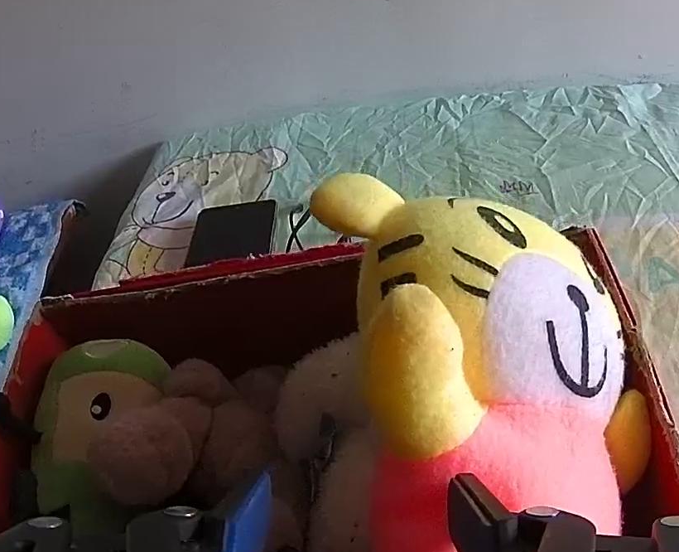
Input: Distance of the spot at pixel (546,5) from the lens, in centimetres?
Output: The spot at pixel (546,5) sits about 58.3 centimetres away.
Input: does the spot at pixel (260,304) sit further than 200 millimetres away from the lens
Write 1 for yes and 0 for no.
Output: 1
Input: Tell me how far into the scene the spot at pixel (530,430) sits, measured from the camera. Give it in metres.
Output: Approximately 0.171 metres.
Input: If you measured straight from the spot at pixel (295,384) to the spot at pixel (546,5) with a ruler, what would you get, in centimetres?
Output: It comes to 51.7 centimetres.
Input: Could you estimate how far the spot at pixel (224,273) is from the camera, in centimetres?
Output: It's 29.8 centimetres away.
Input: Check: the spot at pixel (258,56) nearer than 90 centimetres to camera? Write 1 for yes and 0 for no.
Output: 1
